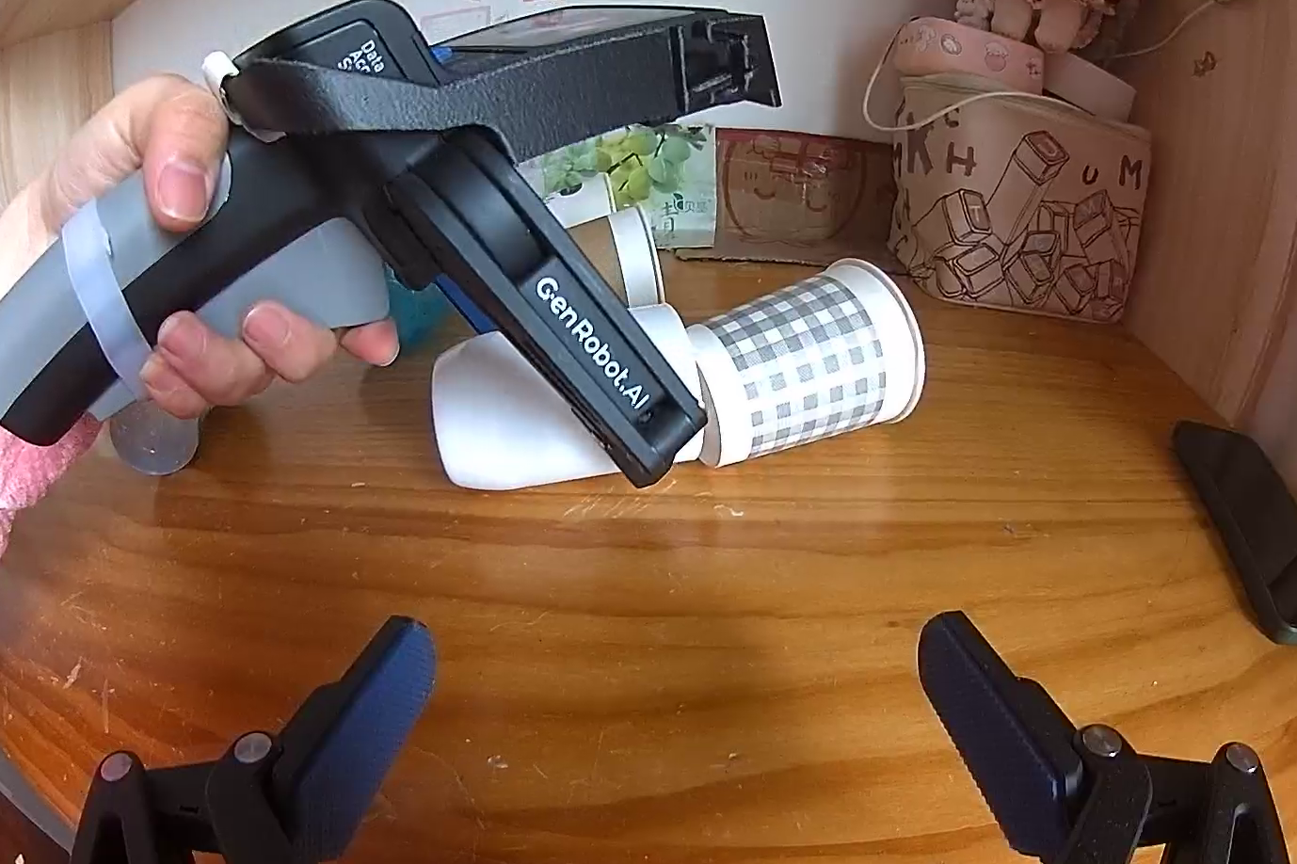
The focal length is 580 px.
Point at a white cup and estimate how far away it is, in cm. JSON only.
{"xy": [824, 357], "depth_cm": 19.8}
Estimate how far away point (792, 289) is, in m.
0.213
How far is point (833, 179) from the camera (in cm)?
46.7
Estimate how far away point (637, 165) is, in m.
0.468
